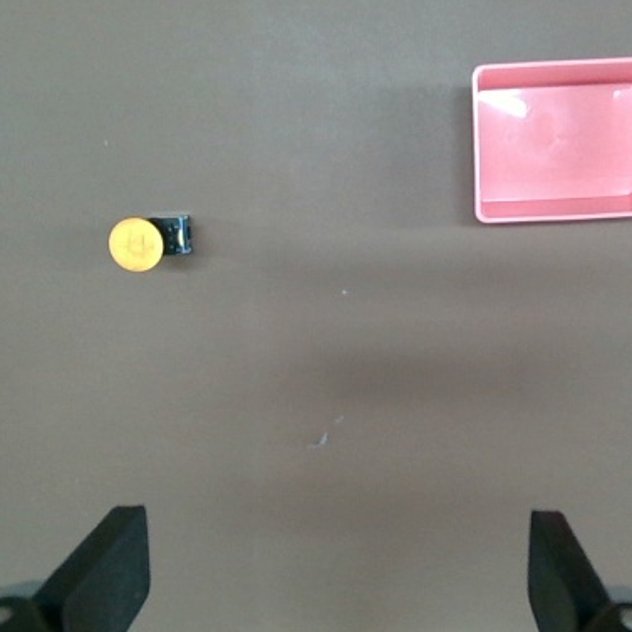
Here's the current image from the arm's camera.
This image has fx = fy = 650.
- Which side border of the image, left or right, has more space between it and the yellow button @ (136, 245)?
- right
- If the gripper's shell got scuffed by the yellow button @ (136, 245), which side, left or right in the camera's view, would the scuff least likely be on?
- right
